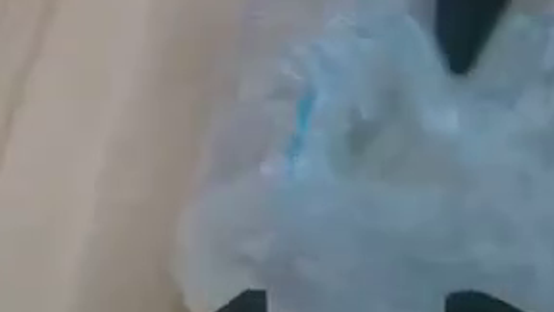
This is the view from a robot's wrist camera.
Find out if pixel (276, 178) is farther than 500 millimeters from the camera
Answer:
No
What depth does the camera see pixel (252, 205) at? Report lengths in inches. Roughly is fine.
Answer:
9 inches
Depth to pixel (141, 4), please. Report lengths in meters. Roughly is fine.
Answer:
0.24 meters
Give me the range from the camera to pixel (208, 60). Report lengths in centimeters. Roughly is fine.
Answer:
24 centimeters
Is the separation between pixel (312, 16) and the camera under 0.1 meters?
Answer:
No
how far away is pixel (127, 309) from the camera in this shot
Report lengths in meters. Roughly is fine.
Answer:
0.21 meters
